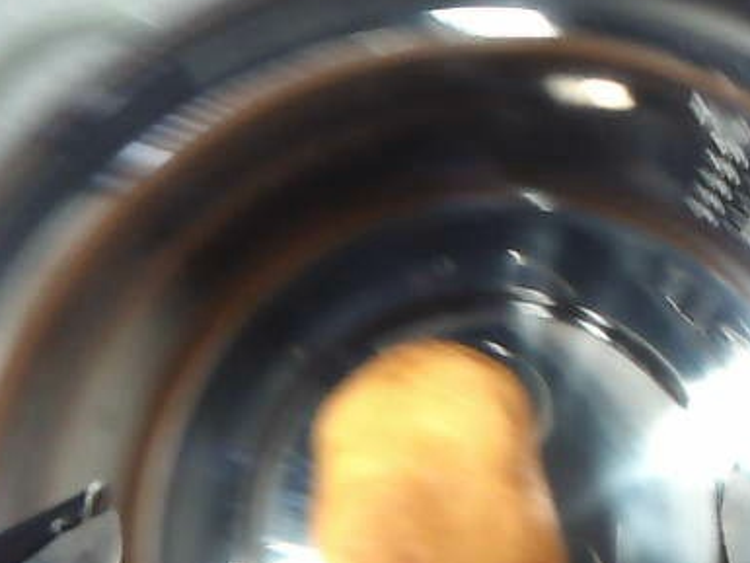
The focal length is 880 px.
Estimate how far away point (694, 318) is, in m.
0.241
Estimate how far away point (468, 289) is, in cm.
26.7
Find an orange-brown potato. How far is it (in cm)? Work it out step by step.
Location: (437, 532)
Endpoints: (326, 562), (558, 531)
Size in the image = sqrt((558 - 326)**2 + (562 - 531)**2) = 234 px
True size ~ 5.1 cm
Distance from the camera = focal length * true size / size in the image = 880 * 5.1 / 234 = 19.2 cm
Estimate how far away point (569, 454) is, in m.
0.267
